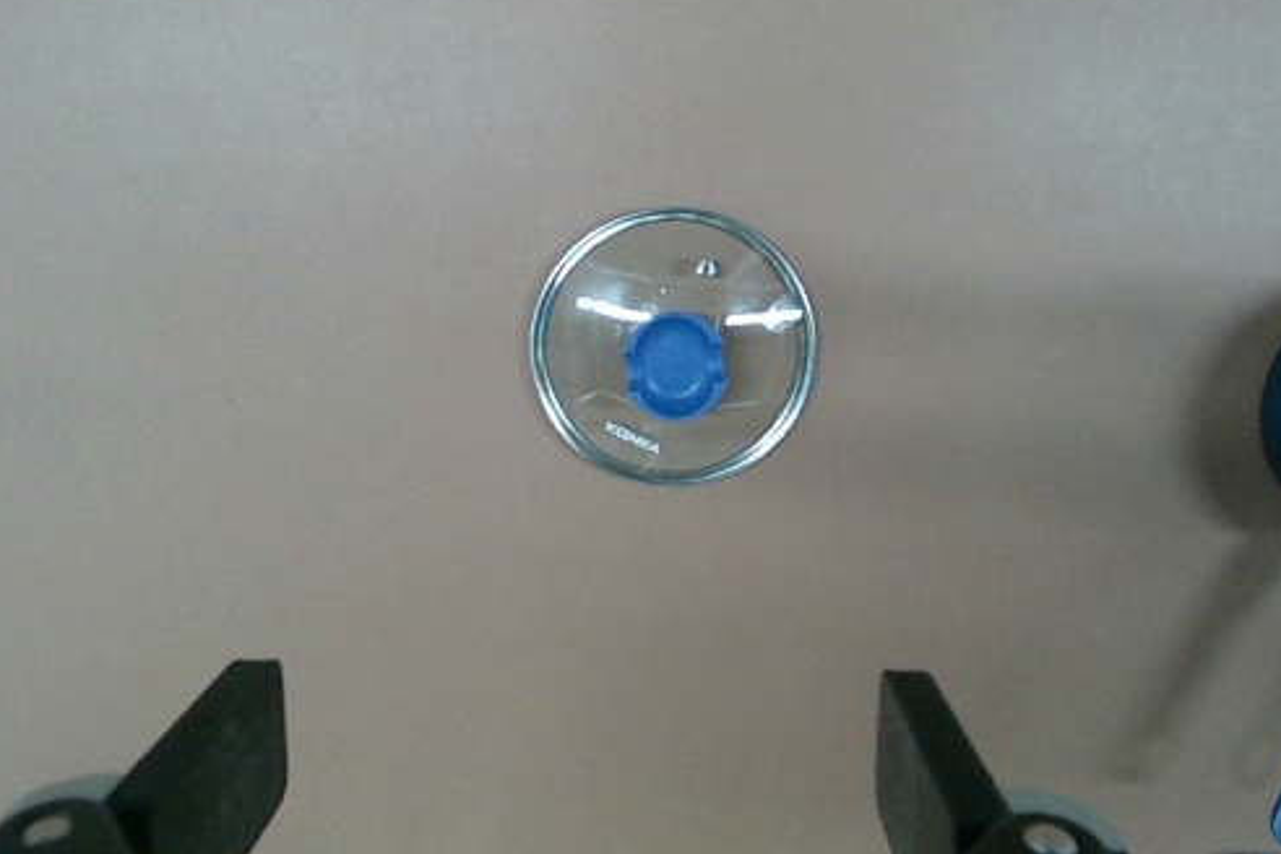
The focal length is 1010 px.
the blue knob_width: 2.1 in
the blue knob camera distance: 21.9 in
